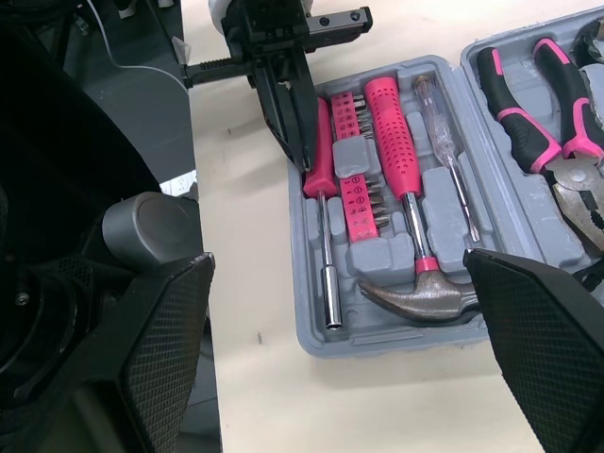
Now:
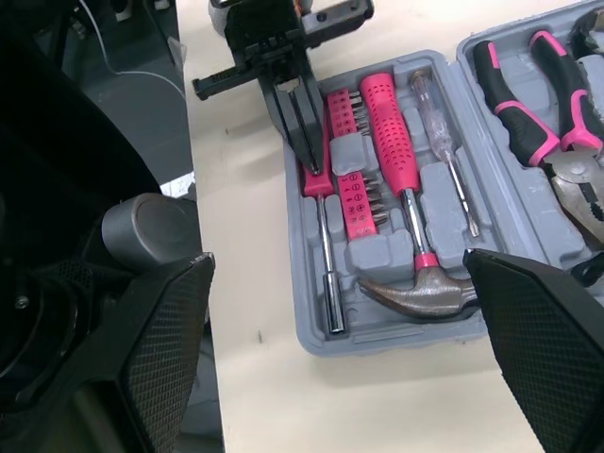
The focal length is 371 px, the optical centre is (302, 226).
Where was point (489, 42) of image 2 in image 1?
[493, 49]
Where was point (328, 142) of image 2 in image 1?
[331, 145]
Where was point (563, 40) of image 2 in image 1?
[567, 48]
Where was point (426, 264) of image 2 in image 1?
[426, 268]
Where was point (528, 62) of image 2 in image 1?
[532, 69]
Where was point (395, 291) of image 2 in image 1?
[396, 294]
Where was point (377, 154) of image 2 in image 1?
[380, 157]
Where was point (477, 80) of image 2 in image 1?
[480, 86]
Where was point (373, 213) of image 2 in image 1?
[375, 216]
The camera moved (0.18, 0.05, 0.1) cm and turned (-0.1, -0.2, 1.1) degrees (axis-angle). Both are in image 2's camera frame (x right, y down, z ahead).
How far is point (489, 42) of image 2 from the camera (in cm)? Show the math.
In image 1: (493, 49)
Lens distortion: small
Without the rotation = (493, 49) rotated by (0.1, 0.2, -1.1) degrees = (491, 44)
Parallax in x = 491 − 489 = 2 px, too small to triangulate
Depth ≈ 24.0 cm
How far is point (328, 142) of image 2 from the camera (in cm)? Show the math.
In image 1: (331, 145)
Lens distortion: small
Without the rotation = (331, 145) rotated by (0.1, 0.2, -1.1) degrees = (331, 144)
Parallax in x = 331 − 328 = 3 px, too small to triangulate
Depth ≈ 24.8 cm
